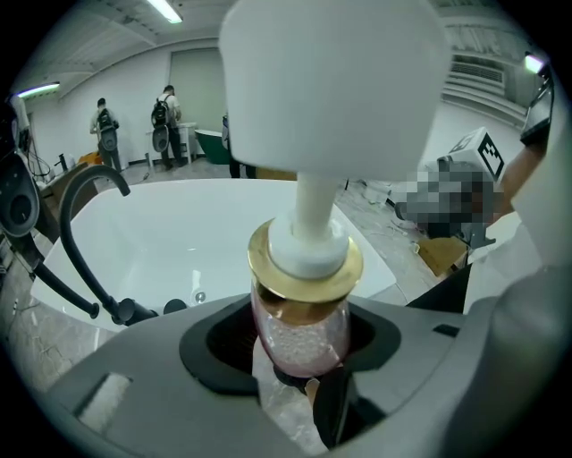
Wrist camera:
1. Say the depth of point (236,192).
24.8 in
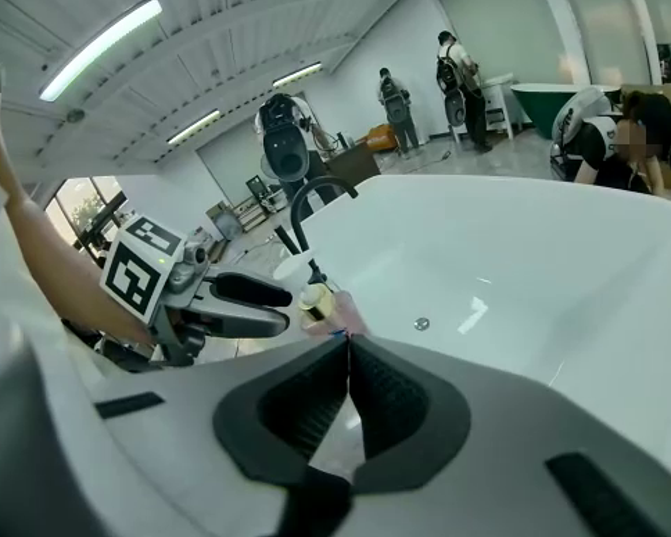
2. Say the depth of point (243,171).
176.7 in
